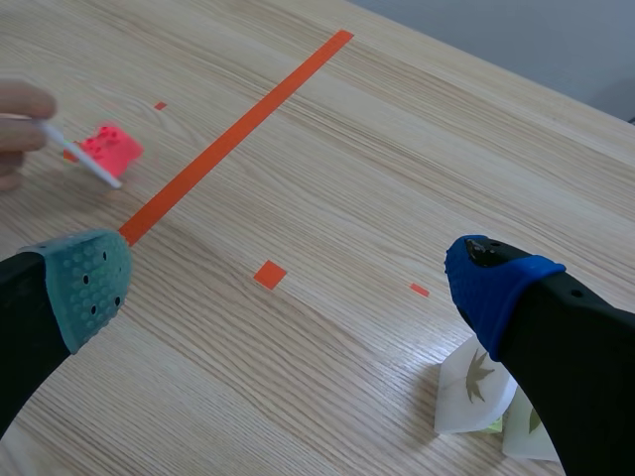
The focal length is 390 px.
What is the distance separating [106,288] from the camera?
3.98 inches

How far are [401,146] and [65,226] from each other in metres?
0.310

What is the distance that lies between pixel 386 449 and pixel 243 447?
3.69 inches

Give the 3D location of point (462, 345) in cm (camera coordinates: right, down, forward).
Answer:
(9.3, 7.4, 25.9)

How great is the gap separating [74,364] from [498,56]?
4.072ft

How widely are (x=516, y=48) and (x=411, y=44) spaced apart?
0.800m

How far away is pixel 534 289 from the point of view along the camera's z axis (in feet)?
0.278

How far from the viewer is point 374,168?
14.78 inches

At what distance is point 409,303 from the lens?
0.309 m

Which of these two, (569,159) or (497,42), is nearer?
(569,159)

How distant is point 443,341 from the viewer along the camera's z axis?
11.69 inches

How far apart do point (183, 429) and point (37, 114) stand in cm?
23.2

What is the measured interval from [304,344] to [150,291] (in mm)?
123

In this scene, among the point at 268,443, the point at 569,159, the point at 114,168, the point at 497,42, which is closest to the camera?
the point at 268,443

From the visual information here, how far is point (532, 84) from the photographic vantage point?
46.8 cm

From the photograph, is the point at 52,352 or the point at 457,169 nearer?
the point at 52,352

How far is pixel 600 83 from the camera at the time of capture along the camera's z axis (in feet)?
4.018

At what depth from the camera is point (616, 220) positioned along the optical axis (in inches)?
14.75

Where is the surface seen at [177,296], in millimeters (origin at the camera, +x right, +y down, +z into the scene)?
(-111, 45, 292)

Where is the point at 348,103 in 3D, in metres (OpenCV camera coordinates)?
(0.027, -0.143, 0.418)

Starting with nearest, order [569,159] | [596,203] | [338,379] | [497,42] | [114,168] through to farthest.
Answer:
1. [338,379]
2. [114,168]
3. [596,203]
4. [569,159]
5. [497,42]

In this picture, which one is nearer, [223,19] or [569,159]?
[569,159]

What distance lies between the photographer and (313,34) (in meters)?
0.473
